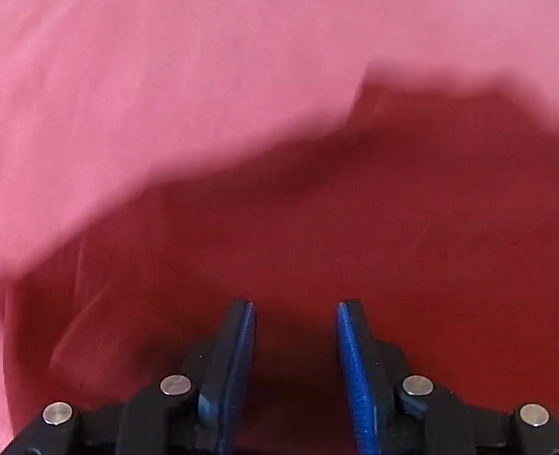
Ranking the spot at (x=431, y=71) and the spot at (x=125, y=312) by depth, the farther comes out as the spot at (x=431, y=71).
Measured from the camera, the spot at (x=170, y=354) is 0.116 m away.
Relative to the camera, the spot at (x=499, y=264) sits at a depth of 0.139 m.
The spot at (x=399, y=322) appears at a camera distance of 0.125 m.
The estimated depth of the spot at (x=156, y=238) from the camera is 0.139 m.
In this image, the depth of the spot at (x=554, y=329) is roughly 0.124 m.
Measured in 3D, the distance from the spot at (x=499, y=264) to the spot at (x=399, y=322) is 0.052 m.
